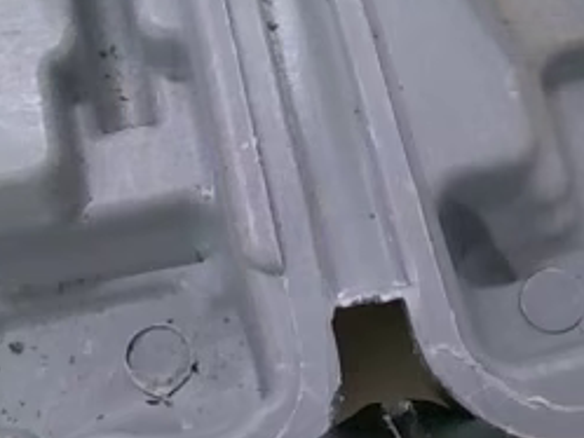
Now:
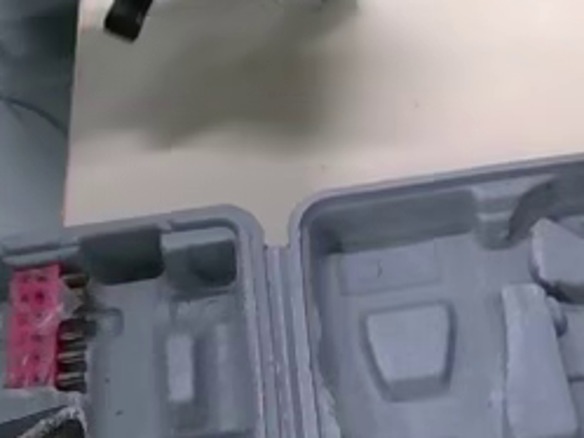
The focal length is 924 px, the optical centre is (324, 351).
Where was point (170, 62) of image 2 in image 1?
out of view
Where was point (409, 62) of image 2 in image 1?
out of view
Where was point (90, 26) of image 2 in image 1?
out of view
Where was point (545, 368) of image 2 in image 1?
out of view
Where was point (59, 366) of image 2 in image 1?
out of view
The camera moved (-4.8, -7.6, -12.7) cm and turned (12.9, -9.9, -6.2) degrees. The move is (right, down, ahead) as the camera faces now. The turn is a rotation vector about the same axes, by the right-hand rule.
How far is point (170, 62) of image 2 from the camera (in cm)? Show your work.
Match in image 1: out of view, so can't triangulate
Estimated depth ≈ 37.2 cm
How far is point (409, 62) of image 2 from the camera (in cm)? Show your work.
Match in image 1: out of view, so can't triangulate
Estimated depth ≈ 35.7 cm
